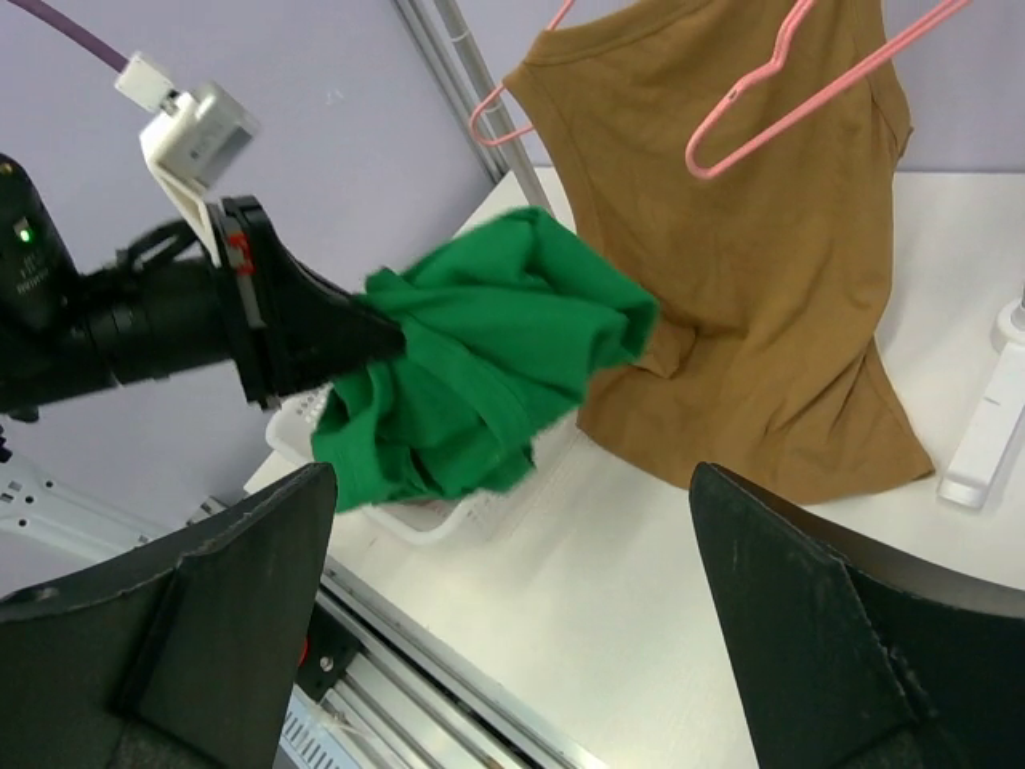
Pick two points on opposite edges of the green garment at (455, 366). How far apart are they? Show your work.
Actual size ~ 13.8 cm
Edge pixels: (367, 282), (531, 439)
Apparent size = sqrt((531 - 367)**2 + (439 - 282)**2) = 227 px
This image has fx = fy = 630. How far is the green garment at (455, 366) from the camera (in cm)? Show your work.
Depth = focal length * actual size / apparent size = 630 * 13.8 / 227 = 38.3 cm
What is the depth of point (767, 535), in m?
0.104
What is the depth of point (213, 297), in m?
0.302
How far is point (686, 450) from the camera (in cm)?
61.1
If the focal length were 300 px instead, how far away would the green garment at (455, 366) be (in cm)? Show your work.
Depth = focal length * actual size / apparent size = 300 * 13.8 / 227 = 18.2 cm
